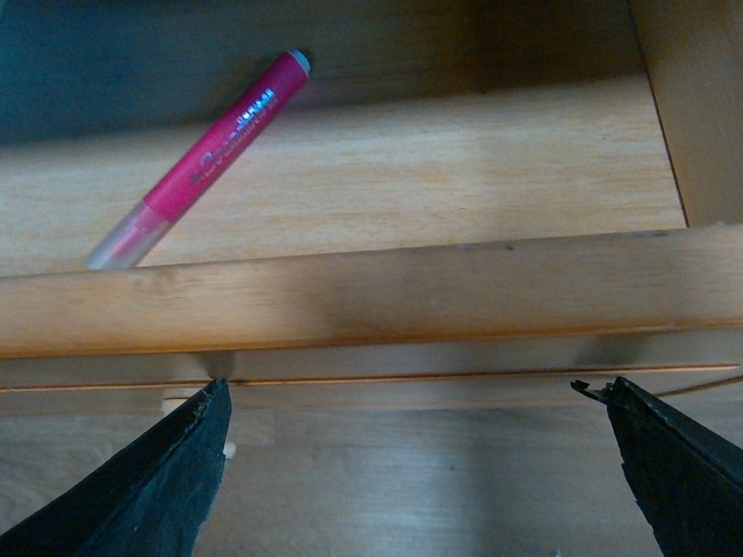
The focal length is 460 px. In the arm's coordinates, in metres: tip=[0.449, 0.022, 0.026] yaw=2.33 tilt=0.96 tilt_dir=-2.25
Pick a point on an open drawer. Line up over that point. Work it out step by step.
Open drawer: at (348, 303)
Spot straight below the gripper: (408, 387)
Error right in the image ~ -0.005 m
Error up in the image ~ 0.005 m
Image right, in the arm's axes = (cos(yaw), sin(yaw)) = (cos(2.33), sin(2.33)) = (-0.688, 0.725)
Image up, in the arm's axes = (-sin(yaw), cos(yaw)) = (-0.725, -0.688)
Move = error right * image right + error up * image up = -0.005 * (-0.688, 0.725) + 0.005 * (-0.725, -0.688) = (0.000, -0.007) m
Target = tip + move = (0.449, 0.022) + (0.000, -0.007) = (0.449, 0.015) m
Length of the move = sqrt(0.000**2 + (-0.007)**2) = 0.007 m
Lined up already (within 0.02 m)? 0.007 < 0.02, so yes
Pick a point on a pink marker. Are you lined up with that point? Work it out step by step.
Pink marker: at (204, 161)
Spot straight below the gripper: (408, 387)
Error right in the image ~ -0.089 m
Error up in the image ~ 0.105 m
Image right, in the arm's axes = (cos(yaw), sin(yaw)) = (cos(2.33), sin(2.33)) = (-0.688, 0.725)
Image up, in the arm's axes = (-sin(yaw), cos(yaw)) = (-0.725, -0.688)
Move = error right * image right + error up * image up = -0.089 * (-0.688, 0.725) + 0.105 * (-0.725, -0.688) = (-0.015, -0.137) m
Target = tip + move = (0.449, 0.022) + (-0.015, -0.137) = (0.434, -0.115) m
Length of the move = sqrt((-0.015)**2 + (-0.137)**2) = 0.138 m
Lined up (within 0.02 m)? 0.138 >= 0.02, so no
